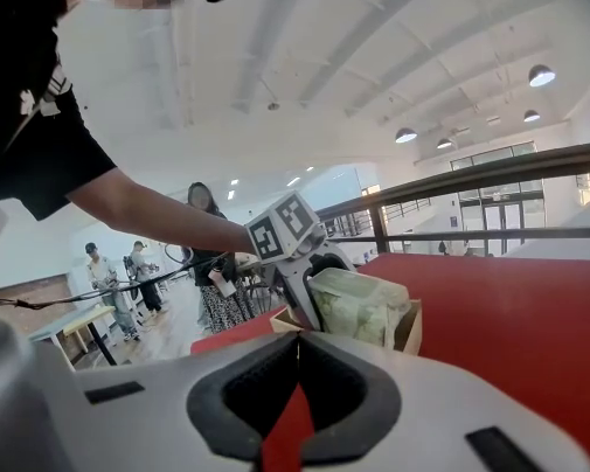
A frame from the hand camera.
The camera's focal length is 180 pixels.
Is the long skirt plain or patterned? Patterned
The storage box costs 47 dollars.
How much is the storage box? 47 dollars
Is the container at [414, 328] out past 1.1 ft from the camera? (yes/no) no
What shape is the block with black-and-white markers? Cube
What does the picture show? A person's outstretched arm is at a gripper with black-and-white markers, next to a clear package in a small box on a red surface, in a bright hall with people in the background.
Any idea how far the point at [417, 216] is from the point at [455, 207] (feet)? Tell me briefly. 5 ft or so.
